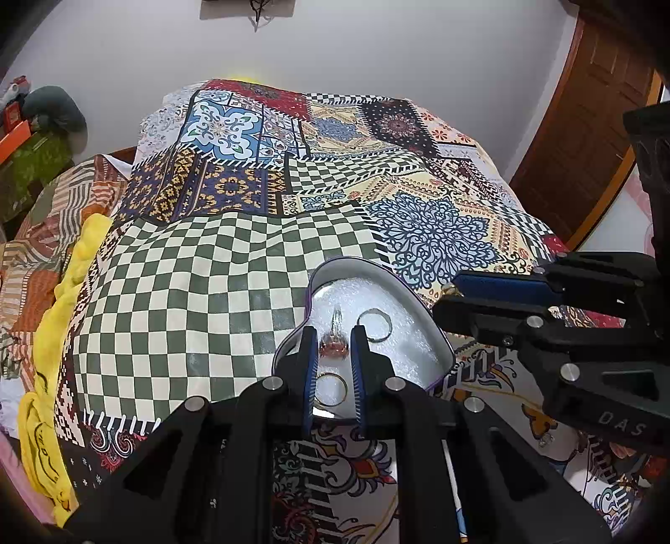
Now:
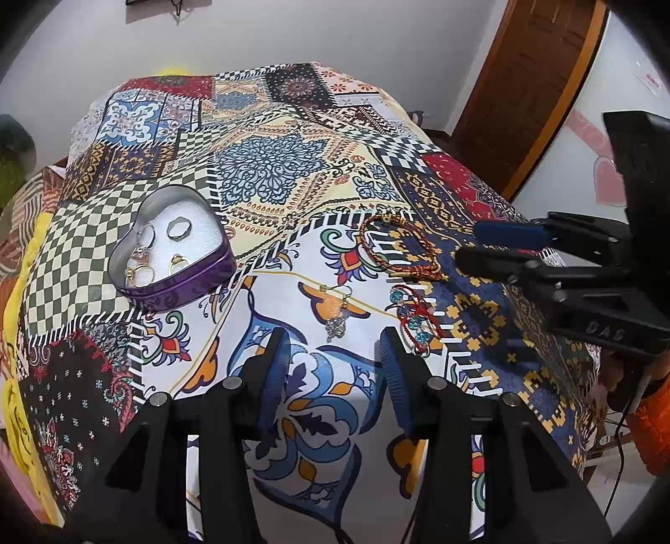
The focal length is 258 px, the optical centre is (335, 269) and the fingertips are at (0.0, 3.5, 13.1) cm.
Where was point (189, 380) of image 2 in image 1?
[397, 505]
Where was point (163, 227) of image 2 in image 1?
[350, 320]
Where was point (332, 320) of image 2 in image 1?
[541, 434]
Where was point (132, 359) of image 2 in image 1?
[313, 489]
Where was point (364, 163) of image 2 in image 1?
[530, 260]
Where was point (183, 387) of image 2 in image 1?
[393, 515]
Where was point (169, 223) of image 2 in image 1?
[359, 315]
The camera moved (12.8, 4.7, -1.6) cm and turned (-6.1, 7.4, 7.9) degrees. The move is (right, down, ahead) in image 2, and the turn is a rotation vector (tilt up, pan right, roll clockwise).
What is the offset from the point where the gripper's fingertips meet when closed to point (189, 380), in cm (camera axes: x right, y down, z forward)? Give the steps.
Match in image 1: (397, 505)
Lens distortion: too large to triangulate
Depth by eye: about 12.8 cm
Right of the camera: about -9.0 cm
Down from the camera: about 6.8 cm
Offset = (right, down, depth) - fingertips = (-9.0, 6.8, 12.8) - (0.0, 3.5, 13.1) = (-9.0, 3.3, -0.3) cm
Is that point where the fingertips would close? no
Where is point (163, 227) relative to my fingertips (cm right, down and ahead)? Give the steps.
Match in image 1: (350, 320)
Lens distortion: too large to triangulate
Depth by eye: about 16.9 cm
Right of the camera: about -13.7 cm
Down from the camera: about -3.3 cm
Offset = (right, down, depth) - fingertips = (-13.7, -3.3, 16.9) - (0.0, 3.5, 13.1) = (-13.7, -6.8, 3.8) cm
Is that point where the fingertips would close? no
